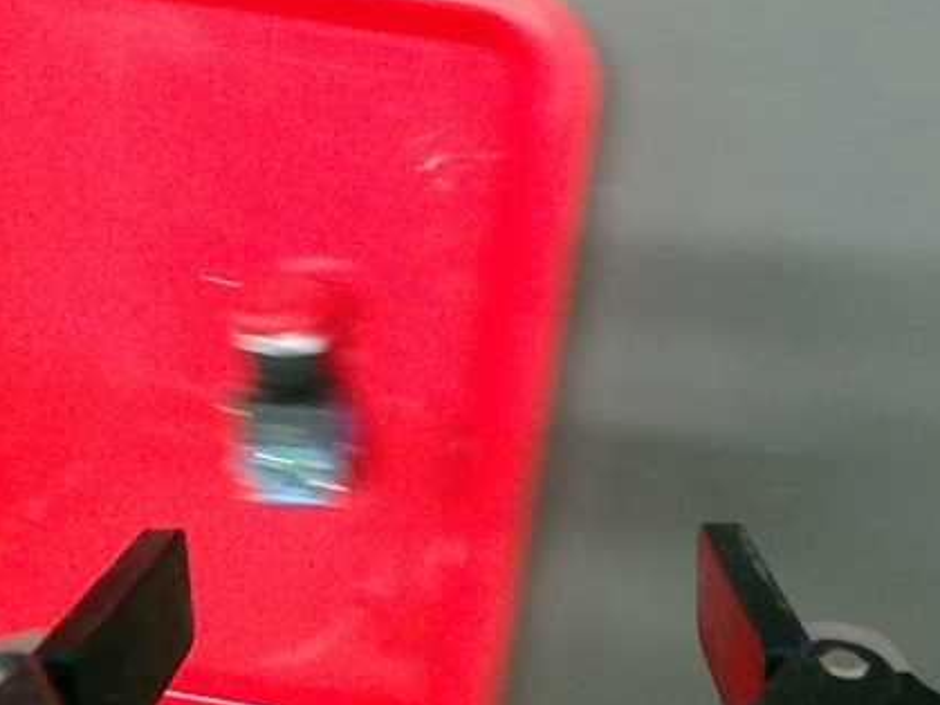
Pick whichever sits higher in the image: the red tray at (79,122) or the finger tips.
The red tray at (79,122).
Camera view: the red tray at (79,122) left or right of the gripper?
Left.
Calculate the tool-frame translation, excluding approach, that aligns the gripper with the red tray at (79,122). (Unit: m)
Left: 0.14 m; up: 0.10 m.
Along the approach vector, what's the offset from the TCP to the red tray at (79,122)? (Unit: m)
0.16 m.
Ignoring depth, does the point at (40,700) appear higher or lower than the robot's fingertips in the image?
Lower.
